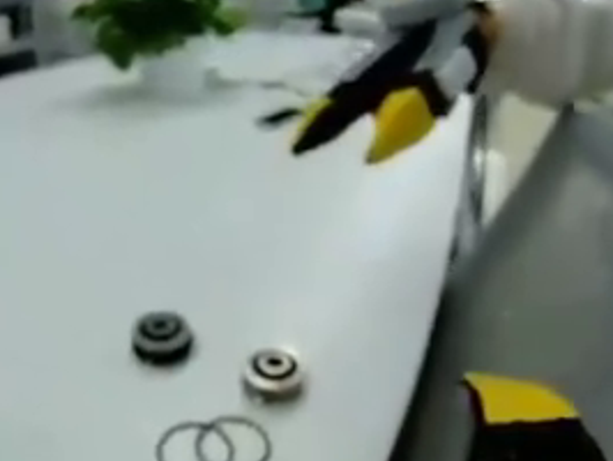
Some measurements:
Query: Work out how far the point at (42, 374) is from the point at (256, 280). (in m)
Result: Around 0.20 meters.
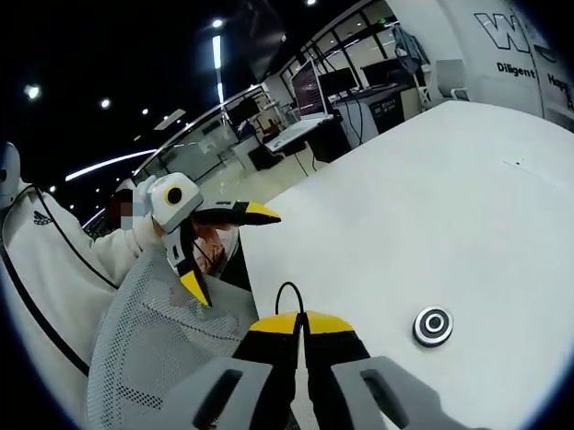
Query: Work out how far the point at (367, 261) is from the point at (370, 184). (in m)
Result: Around 0.20 meters.
